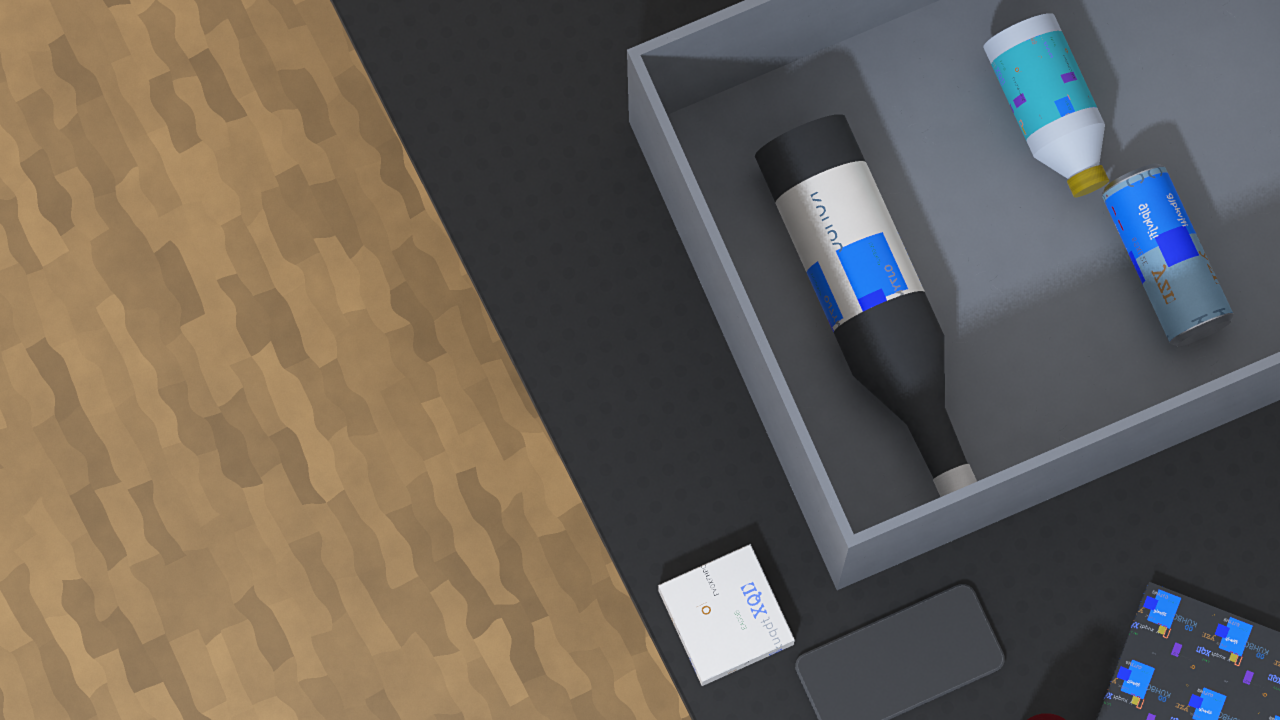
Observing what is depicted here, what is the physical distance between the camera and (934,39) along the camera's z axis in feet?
11.66

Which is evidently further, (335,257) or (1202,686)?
(335,257)

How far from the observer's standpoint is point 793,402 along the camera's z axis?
3279 mm

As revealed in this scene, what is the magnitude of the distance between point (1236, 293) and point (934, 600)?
336mm

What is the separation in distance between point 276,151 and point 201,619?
0.45m

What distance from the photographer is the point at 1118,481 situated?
3.49 metres

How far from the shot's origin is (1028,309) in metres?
3.51

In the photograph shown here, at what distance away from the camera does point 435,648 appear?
4.19 metres

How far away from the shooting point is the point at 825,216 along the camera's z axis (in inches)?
135.87

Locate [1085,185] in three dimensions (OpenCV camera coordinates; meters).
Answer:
(0.340, -0.133, 3.486)

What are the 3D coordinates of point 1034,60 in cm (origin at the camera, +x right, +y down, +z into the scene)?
(30.2, -22.9, 348.8)

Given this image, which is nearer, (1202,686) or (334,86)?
(1202,686)

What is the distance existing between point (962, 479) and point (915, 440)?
1.90 inches

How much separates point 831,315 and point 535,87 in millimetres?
302

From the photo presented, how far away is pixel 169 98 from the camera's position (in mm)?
4284

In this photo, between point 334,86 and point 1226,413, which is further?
point 334,86

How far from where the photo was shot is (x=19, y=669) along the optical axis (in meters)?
4.18
